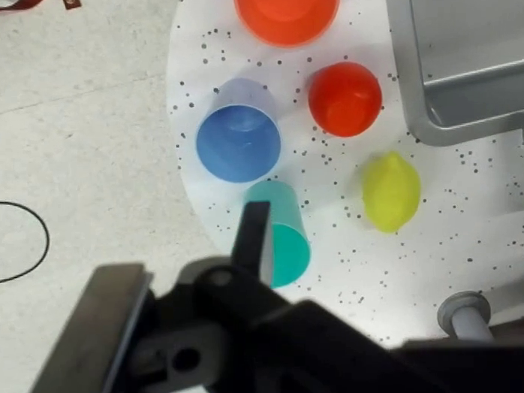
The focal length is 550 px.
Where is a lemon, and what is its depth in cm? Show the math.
Location: (391, 178)
Edges: (391, 152), (391, 232)
Apparent size = 232 - 152 = 80 px
True size ~ 5.5 cm
Depth = focal length * true size / apparent size = 550 * 5.5 / 80 = 37.8 cm
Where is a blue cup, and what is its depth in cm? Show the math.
Location: (237, 135)
Edges: (207, 114), (279, 152)
Apparent size = sqrt((279 - 207)**2 + (152 - 114)**2) = 81 px
True size ~ 4.4 cm
Depth = focal length * true size / apparent size = 550 * 4.4 / 81 = 29.9 cm
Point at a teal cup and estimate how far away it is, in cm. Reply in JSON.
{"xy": [284, 195], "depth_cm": 36.6}
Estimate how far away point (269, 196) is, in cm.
36.4
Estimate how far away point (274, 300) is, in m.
0.105
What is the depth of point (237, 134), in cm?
30.0
